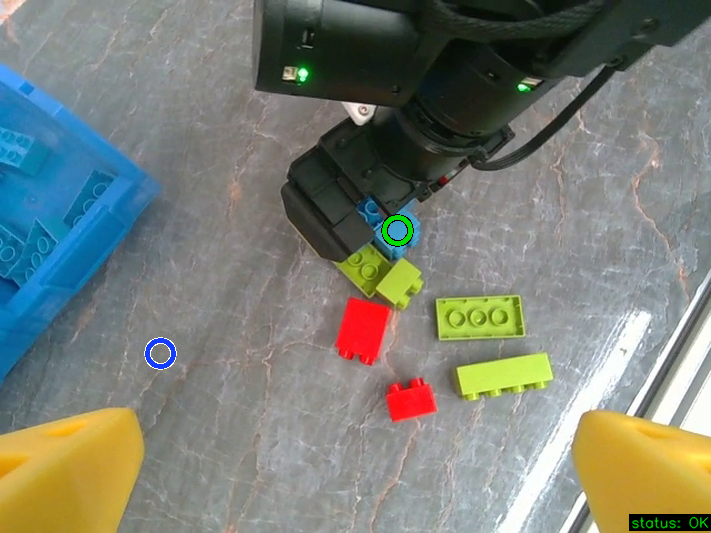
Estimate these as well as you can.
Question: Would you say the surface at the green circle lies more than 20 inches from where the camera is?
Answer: No

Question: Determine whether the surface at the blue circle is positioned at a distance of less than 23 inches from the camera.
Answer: Yes

